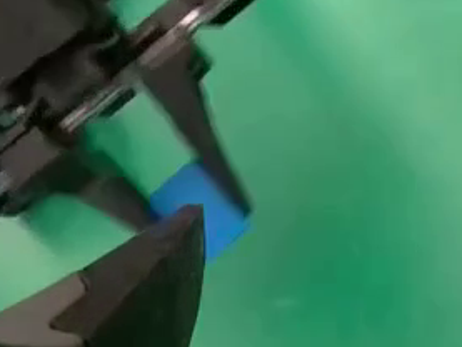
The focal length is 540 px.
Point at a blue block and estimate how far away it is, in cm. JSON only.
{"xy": [189, 189], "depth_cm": 24.3}
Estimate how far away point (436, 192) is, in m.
0.264
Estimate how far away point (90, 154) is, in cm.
23.8
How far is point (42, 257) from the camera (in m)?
0.407
